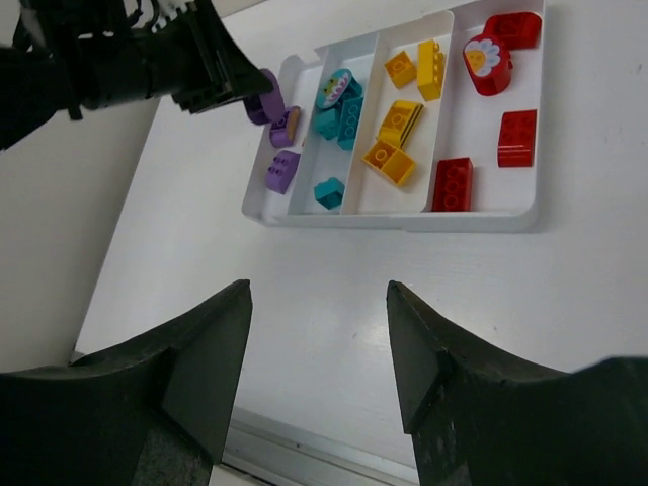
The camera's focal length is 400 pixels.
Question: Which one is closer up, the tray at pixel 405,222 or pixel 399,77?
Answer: Should be the tray at pixel 405,222.

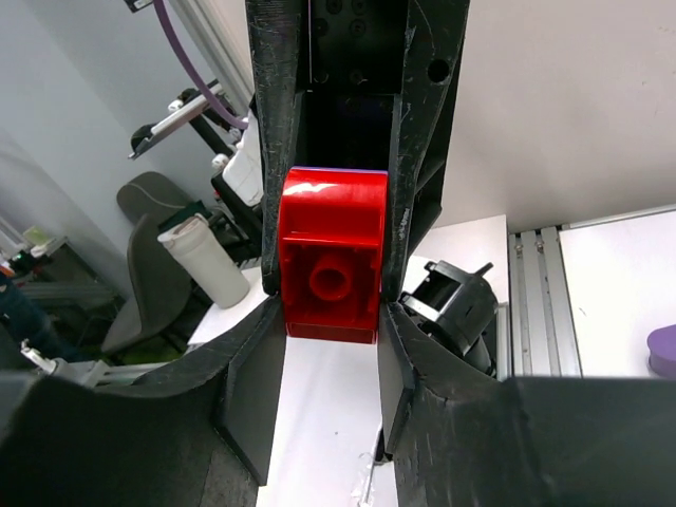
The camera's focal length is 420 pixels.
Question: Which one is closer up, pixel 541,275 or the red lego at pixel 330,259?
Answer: Should be the red lego at pixel 330,259.

